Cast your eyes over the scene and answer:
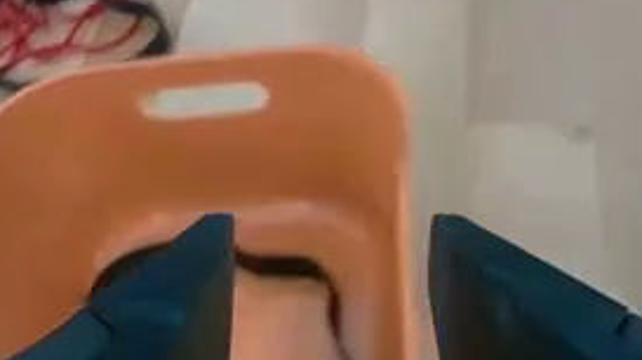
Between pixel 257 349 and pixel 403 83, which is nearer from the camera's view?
pixel 257 349

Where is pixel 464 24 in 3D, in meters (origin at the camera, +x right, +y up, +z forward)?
(0.064, 0.071, 0.345)

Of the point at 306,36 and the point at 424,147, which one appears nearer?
the point at 424,147

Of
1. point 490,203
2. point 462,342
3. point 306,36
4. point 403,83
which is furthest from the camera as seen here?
point 306,36

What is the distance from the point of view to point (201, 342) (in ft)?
0.267

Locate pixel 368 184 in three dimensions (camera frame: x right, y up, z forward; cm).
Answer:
(1.6, -0.1, 27.7)

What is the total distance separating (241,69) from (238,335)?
95 millimetres

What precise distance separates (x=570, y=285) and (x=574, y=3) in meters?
0.285

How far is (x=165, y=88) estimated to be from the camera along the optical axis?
257 millimetres

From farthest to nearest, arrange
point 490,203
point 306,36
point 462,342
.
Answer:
point 306,36 → point 490,203 → point 462,342

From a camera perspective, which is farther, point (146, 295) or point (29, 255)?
point (29, 255)

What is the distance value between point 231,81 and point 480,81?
121 mm

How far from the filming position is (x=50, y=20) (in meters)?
0.394

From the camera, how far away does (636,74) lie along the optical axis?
315 millimetres

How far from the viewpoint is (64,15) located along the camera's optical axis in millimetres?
392

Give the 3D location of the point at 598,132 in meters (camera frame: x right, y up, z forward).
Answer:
(0.107, 0.019, 0.302)

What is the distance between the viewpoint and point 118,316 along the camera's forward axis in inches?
2.86

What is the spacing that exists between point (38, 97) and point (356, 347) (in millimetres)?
138

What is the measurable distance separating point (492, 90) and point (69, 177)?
175mm

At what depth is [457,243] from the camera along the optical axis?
3.84 inches

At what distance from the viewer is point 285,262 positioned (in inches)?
11.13

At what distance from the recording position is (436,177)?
30.3 cm
